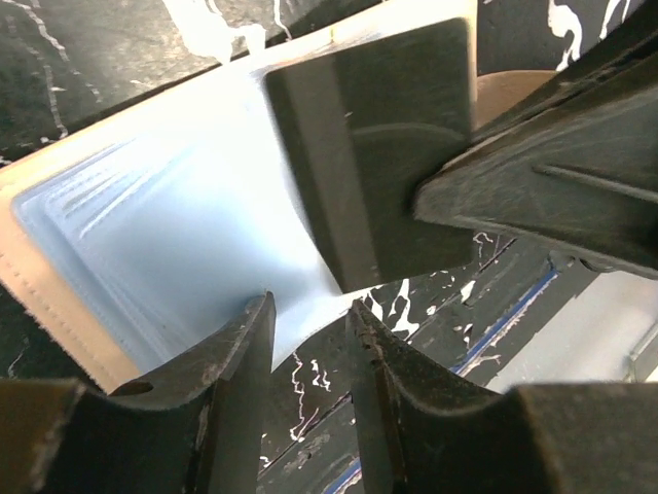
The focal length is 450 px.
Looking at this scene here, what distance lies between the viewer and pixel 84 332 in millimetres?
117

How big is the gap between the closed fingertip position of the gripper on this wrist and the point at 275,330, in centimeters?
1.7

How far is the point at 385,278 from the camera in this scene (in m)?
0.16

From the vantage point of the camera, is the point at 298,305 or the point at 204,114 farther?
the point at 298,305

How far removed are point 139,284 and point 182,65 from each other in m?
0.06

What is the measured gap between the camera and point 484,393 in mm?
73

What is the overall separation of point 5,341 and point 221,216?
6.5cm

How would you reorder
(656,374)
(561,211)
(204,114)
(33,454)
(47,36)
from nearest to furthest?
(33,454) → (47,36) → (204,114) → (561,211) → (656,374)

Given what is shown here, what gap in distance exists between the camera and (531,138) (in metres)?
0.12

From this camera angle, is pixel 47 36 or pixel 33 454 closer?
pixel 33 454

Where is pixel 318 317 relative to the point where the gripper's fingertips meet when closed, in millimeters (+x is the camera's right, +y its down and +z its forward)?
(4, 8, 24)

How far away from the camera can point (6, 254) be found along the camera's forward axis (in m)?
0.10

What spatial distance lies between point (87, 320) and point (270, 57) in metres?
0.09

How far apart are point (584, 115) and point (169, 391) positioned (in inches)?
4.58

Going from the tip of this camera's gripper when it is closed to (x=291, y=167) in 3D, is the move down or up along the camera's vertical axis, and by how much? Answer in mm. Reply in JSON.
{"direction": "up", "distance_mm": 43}

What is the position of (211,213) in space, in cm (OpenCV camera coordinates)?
(-3.4, -1.0, 12.6)

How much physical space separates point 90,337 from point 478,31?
0.542 feet

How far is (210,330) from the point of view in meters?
0.14

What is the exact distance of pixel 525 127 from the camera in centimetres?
12.6

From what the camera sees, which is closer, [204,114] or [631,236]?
[204,114]

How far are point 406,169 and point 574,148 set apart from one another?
4.6cm

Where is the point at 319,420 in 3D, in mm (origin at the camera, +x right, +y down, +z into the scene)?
(-5, 86, 220)

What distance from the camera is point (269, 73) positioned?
119 mm

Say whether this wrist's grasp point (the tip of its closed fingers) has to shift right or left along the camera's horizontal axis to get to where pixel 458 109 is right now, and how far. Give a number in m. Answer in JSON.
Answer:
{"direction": "right", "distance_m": 0.044}

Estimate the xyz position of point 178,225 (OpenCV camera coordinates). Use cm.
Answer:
(-4.2, -0.6, 12.2)

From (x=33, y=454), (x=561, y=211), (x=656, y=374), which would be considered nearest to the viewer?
(x=33, y=454)

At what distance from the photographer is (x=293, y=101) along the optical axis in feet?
0.40
